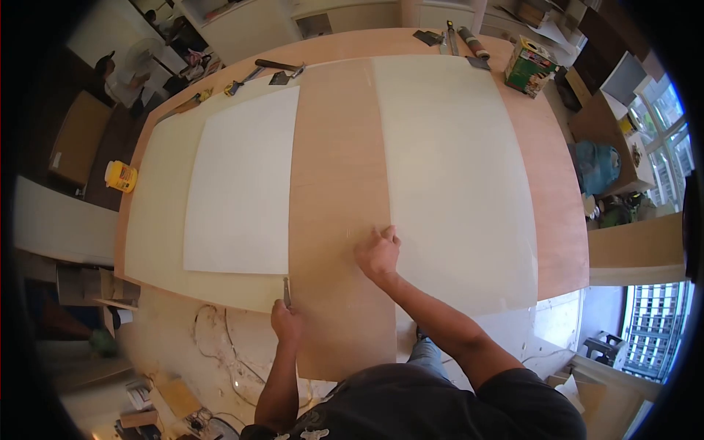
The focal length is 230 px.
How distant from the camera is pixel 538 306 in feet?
3.725

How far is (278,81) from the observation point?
2.457ft

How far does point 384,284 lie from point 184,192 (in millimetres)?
810

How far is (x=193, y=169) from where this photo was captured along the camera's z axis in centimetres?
69.6

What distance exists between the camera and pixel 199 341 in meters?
1.349

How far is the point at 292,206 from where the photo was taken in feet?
2.039

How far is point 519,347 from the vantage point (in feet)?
3.705

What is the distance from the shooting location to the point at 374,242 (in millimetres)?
482

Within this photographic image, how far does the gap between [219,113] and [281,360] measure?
3.177ft

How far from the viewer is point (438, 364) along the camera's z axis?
624 millimetres

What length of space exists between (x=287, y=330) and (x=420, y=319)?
1.005ft

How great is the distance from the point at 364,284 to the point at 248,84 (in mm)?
956

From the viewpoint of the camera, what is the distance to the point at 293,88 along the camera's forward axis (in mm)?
719

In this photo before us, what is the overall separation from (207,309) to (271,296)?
1.271 meters

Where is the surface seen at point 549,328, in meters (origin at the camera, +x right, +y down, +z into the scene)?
(1.512, 0.802, 1.142)

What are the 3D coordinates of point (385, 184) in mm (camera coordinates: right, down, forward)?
(77, -112, 599)

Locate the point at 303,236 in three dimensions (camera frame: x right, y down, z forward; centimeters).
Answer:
(-14.6, 2.7, 59.9)

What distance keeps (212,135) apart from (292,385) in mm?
911
